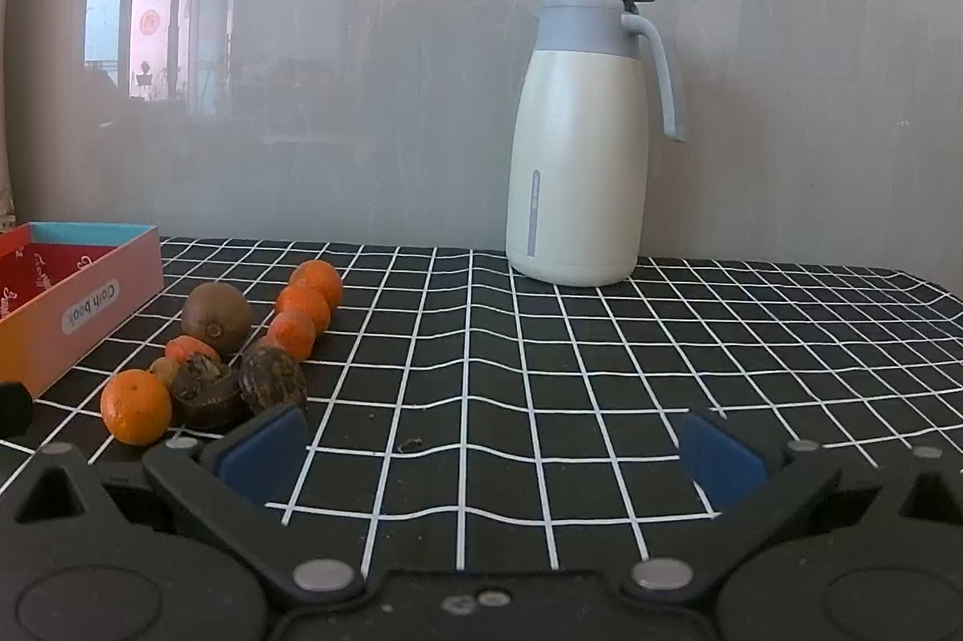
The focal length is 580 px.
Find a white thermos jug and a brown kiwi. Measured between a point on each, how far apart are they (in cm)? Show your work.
White thermos jug: pixel (582, 153), depth ≈ 49.1 cm
Brown kiwi: pixel (216, 319), depth ≈ 34.2 cm
Difference in the image plane ≈ 29.0 cm
Depth difference = 49.1 - 34.2 = 14.9 cm
Straight-line distance = sqrt(difference in the image plane^2 + depth difference^2) = sqrt(29.0^2 + 14.9^2) = 32.6 cm
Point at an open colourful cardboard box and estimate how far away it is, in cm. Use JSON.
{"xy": [14, 338], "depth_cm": 24.9}
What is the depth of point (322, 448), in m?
0.28
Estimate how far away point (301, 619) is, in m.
0.05
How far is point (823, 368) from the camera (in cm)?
38.2
